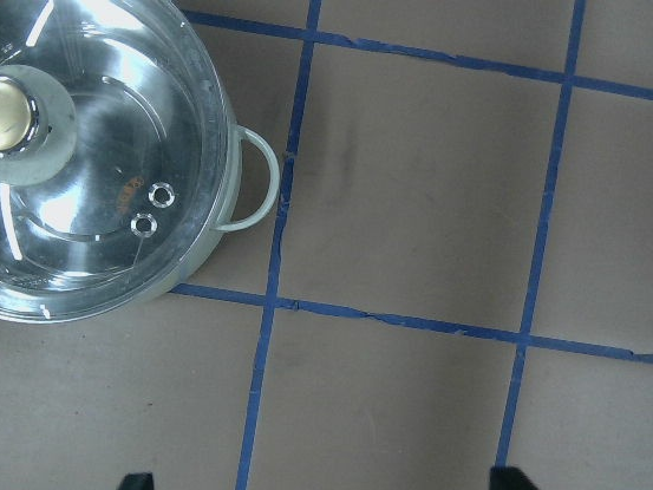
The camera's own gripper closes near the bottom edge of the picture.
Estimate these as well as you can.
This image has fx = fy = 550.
gripper tip distance to the lid located at 64,124 - 25 cm.
